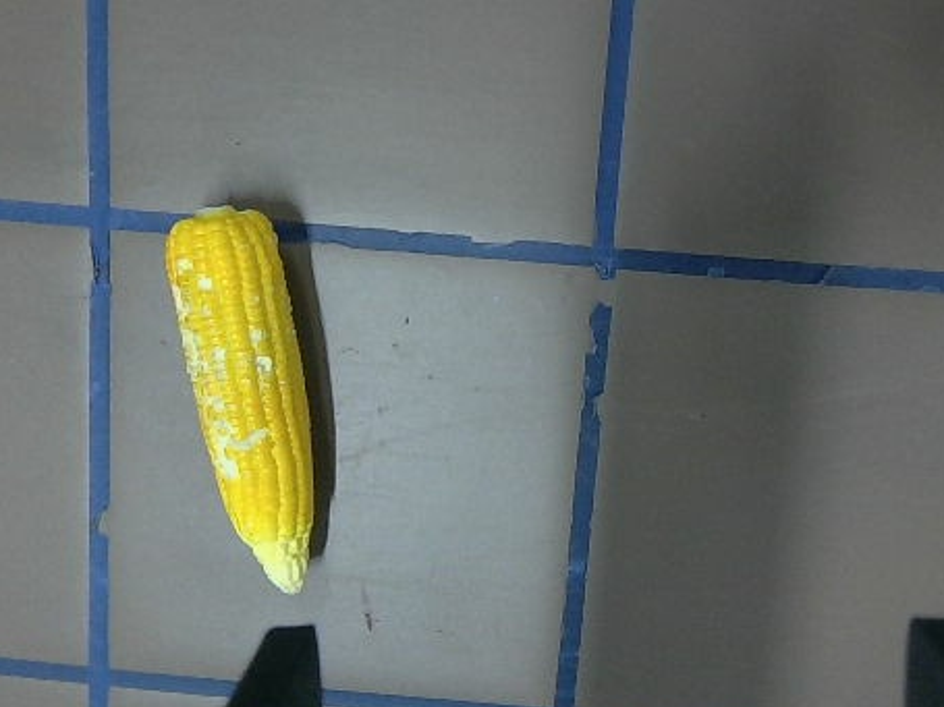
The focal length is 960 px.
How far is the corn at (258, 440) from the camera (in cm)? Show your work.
True size ≈ 18.1 cm
Endpoints: (212, 207), (289, 592)
Size in pixels = √((289 - 212)² + (592 - 207)²) = 393 px
Depth = focal length × true size / size in pixels = 960 × 18.1 / 393 = 44.2 cm
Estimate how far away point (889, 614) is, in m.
0.470
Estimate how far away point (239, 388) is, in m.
0.413
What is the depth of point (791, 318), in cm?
44.6
